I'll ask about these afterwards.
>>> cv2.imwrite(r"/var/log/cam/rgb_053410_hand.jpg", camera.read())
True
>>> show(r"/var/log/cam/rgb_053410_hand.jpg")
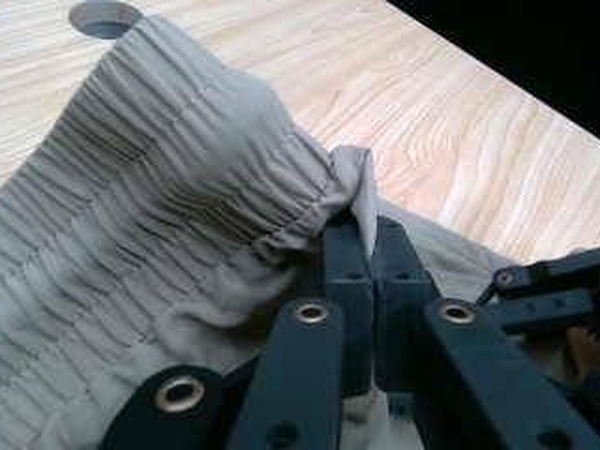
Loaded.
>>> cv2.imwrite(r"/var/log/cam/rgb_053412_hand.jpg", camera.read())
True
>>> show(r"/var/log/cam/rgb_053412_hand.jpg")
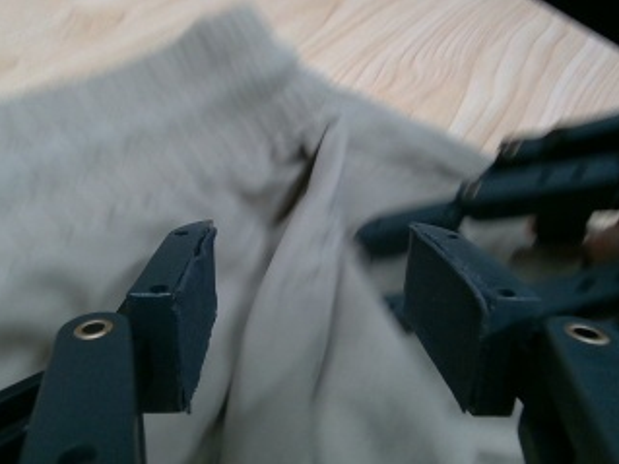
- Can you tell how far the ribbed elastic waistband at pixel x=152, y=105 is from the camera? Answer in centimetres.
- 20.5cm
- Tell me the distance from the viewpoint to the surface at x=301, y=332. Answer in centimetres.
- 16.1cm
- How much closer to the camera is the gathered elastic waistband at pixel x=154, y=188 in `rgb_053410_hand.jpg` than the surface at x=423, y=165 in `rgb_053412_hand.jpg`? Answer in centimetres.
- 11.1cm
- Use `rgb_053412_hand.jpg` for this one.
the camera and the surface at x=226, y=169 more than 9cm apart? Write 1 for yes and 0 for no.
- 1
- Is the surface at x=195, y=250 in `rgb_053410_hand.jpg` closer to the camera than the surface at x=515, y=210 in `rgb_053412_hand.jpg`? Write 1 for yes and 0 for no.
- 1
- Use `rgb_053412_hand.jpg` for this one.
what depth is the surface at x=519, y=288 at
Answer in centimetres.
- 7.5cm
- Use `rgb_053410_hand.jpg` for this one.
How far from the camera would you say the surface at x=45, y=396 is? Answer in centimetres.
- 13.4cm
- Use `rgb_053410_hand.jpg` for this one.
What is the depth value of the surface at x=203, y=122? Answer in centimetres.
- 10.2cm
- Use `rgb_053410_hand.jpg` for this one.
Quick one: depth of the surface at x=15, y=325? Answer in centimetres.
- 13.2cm
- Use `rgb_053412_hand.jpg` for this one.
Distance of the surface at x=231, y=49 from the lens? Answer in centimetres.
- 22.8cm
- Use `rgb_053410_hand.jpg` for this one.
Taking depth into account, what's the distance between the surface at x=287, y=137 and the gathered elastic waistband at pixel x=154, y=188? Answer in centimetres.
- 4.1cm
